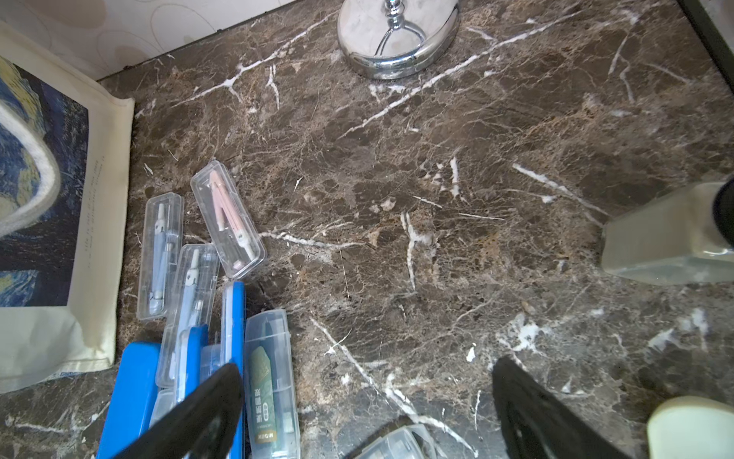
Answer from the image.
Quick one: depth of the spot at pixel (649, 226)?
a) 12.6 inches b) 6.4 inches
b)

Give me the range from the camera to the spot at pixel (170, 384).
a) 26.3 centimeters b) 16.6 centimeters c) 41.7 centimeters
a)

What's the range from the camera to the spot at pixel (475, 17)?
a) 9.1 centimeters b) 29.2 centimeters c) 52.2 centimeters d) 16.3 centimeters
b)

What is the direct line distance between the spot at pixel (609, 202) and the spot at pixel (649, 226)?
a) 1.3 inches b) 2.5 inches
b)

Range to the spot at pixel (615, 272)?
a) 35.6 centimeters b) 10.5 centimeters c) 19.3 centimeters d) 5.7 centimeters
c)

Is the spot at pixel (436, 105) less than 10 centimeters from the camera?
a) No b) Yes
a)

